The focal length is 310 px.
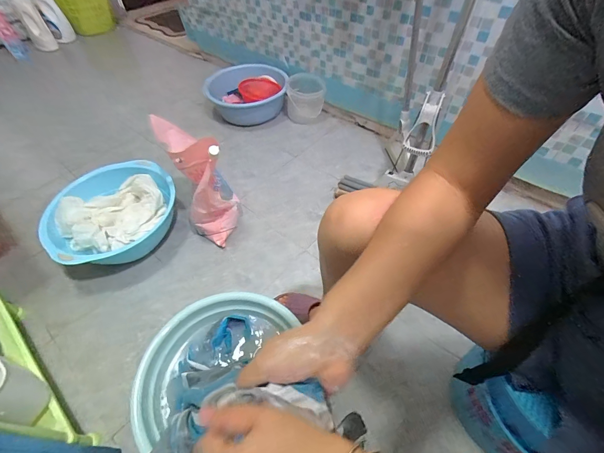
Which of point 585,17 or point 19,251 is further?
point 19,251

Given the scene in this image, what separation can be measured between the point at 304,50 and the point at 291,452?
4.452 feet

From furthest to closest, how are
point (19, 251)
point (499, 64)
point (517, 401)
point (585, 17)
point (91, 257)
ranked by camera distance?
point (19, 251) > point (91, 257) > point (517, 401) > point (499, 64) > point (585, 17)

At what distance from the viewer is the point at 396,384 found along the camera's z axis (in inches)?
27.12

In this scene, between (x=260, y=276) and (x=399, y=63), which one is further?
(x=399, y=63)

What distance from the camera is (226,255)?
904mm

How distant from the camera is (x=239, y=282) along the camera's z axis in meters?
0.847

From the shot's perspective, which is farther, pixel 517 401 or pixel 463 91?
pixel 463 91

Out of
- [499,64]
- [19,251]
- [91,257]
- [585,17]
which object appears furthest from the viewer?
[19,251]

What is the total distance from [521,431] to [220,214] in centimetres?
78.5

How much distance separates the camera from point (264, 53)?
1436 millimetres

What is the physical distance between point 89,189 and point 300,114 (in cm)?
82.6

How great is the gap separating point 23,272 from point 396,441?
1079mm

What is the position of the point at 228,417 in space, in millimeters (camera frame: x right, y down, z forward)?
(-61, 157, 254)

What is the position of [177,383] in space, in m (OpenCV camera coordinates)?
(-0.255, 0.323, 0.634)

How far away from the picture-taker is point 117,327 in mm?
776

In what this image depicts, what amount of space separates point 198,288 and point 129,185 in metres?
0.416

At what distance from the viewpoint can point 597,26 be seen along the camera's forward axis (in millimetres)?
189

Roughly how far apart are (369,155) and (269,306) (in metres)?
0.752

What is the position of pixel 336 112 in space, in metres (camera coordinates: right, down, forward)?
(0.148, -0.481, 1.304)

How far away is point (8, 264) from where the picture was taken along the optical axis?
87.9cm

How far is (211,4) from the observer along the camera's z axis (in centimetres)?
153.6

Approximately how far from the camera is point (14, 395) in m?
0.553
